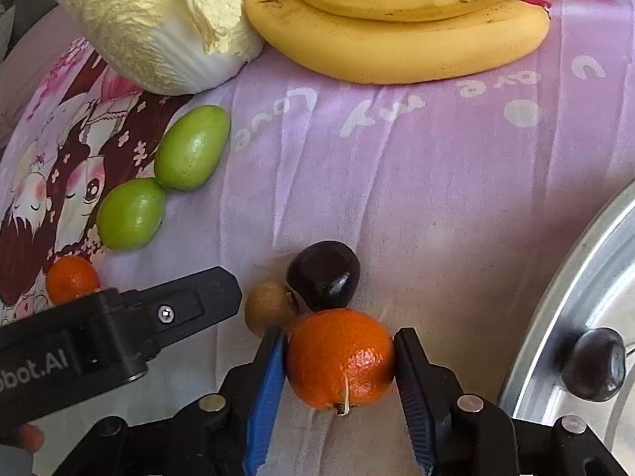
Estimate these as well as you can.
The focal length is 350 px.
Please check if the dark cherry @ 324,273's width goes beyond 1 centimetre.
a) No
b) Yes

b

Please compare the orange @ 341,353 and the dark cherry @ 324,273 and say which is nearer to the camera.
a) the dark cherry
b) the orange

b

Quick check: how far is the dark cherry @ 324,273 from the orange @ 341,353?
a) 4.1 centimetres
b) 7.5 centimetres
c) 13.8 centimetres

a

